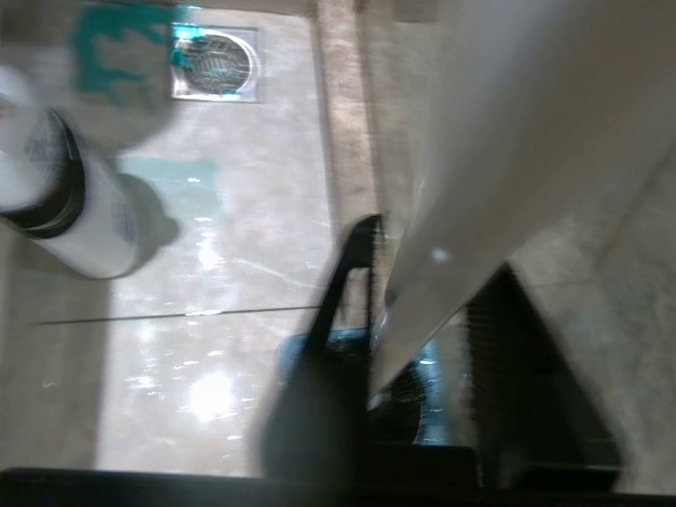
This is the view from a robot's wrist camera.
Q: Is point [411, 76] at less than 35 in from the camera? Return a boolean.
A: True
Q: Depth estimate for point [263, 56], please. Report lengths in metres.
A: Roughly 0.548 m from the viewpoint.
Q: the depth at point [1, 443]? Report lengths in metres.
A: I'd say 0.397 m.
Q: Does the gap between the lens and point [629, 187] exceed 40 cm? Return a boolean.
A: True
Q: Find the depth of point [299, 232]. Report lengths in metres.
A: 0.493 m or so.
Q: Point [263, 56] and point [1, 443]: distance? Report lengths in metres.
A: Roughly 0.464 m.
